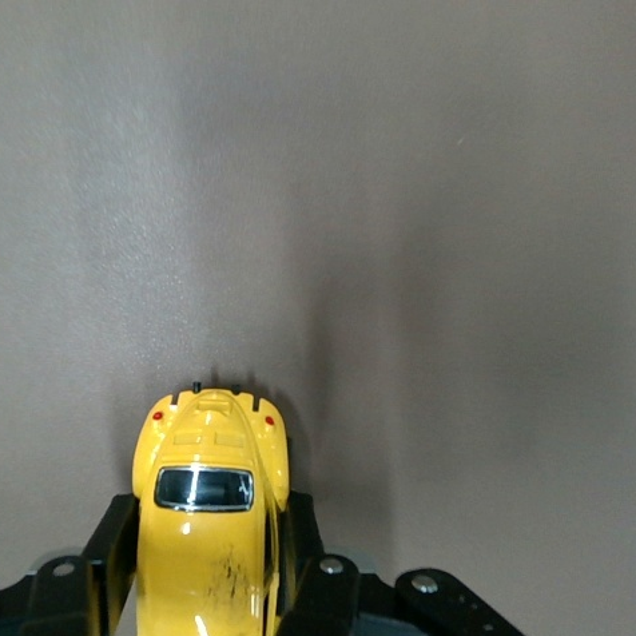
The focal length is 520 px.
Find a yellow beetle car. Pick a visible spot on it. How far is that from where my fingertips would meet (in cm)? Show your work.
Where the fingertips would meet: at (210, 522), depth ≈ 16.4 cm
Yellow beetle car: at (210, 473), depth ≈ 13.6 cm
Forward = object depth - fingertip depth = 13.6 - 16.4 = -2.8 cm
Right of the fingertips ≈ 0.2 cm
Down from the fingertips ≈ -2.4 cm
Total distance = √(forward² + right² + down²) = √((-2.8)² + 0.2² + (-2.4)²) = 3.7 cm
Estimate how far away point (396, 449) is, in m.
0.164
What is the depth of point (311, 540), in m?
0.131
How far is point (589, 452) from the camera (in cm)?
16.1
